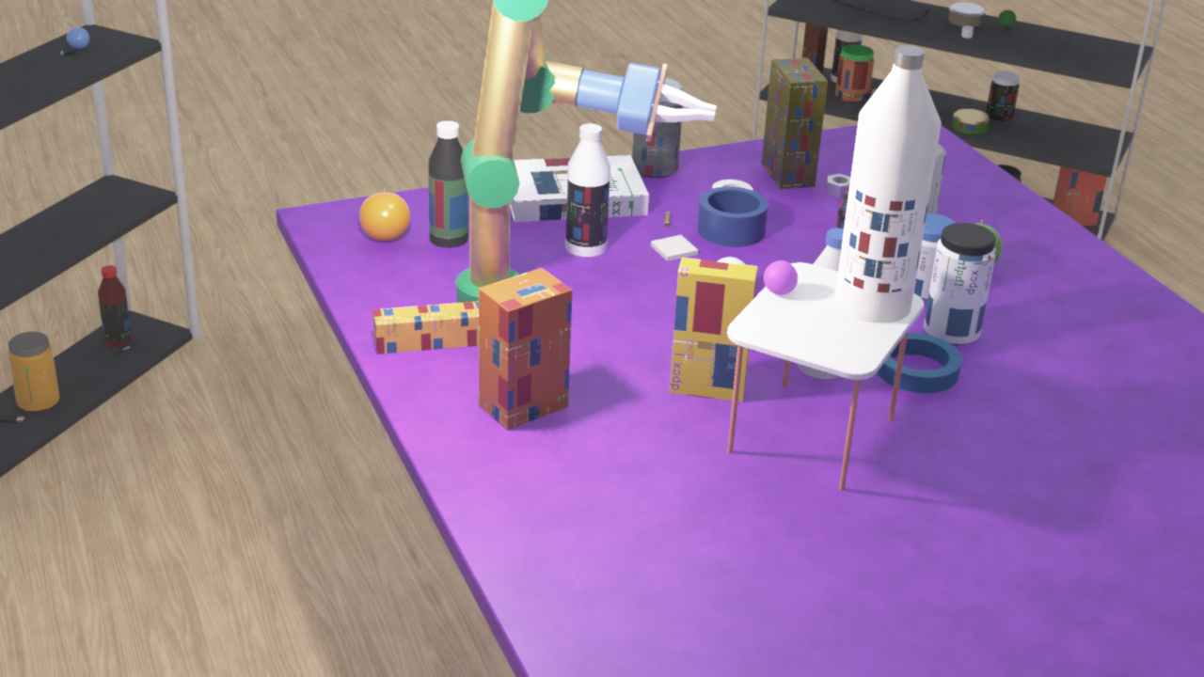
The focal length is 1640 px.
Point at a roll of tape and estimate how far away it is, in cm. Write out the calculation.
Position in the image: (732, 216)
Endpoints: (698, 213), (766, 220)
Size in the image = √((766 - 698)² + (220 - 213)²) = 68 px
Actual size ≈ 9.8 cm
Distance = focal length · actual size / size in the image = 1640 · 9.8 / 68 = 236.4 cm
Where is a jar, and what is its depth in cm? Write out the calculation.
Position in the image: (960, 283)
Endpoints: (949, 342), (971, 223)
Size in the image = √((971 - 949)² + (342 - 223)²) = 121 px
Actual size ≈ 15.8 cm
Distance = focal length · actual size / size in the image = 1640 · 15.8 / 121 = 214.1 cm
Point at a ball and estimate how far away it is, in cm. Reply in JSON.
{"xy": [781, 277], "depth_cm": 187.9}
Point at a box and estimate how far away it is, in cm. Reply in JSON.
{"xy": [706, 327], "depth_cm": 196.6}
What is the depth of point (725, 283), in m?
1.931
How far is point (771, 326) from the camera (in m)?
1.843
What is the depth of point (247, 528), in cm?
289.1
